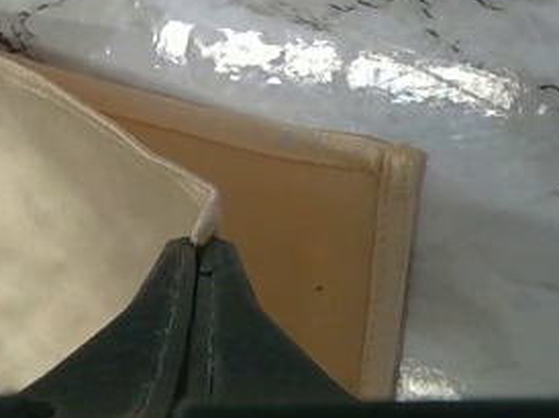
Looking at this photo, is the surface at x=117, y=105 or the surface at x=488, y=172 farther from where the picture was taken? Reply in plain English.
The surface at x=117, y=105, by depth.
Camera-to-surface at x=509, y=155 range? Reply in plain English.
About 181 mm.
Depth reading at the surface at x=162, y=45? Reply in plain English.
The depth is 219 mm.
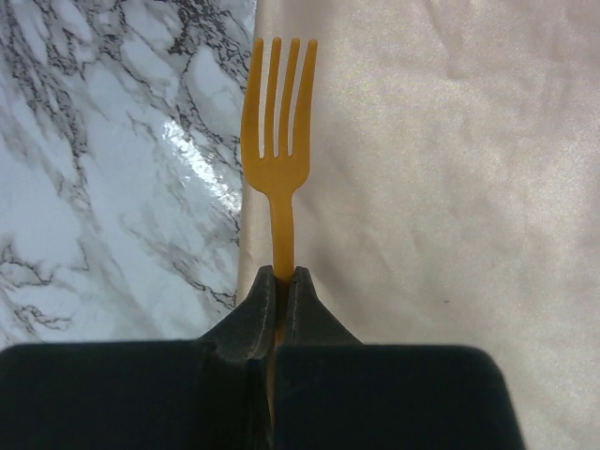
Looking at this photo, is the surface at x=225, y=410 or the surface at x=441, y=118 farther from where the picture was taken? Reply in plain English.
The surface at x=441, y=118, by depth.
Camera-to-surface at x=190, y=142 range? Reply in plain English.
About 173 mm.
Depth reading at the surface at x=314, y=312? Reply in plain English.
The depth is 95 mm.
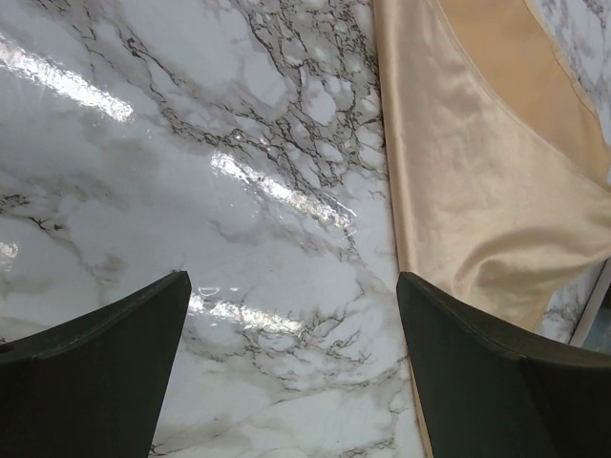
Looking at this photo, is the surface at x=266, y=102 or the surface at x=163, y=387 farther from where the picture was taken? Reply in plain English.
The surface at x=266, y=102, by depth.
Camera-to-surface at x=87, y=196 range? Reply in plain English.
About 196 mm.
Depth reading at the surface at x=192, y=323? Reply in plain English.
The depth is 244 mm.
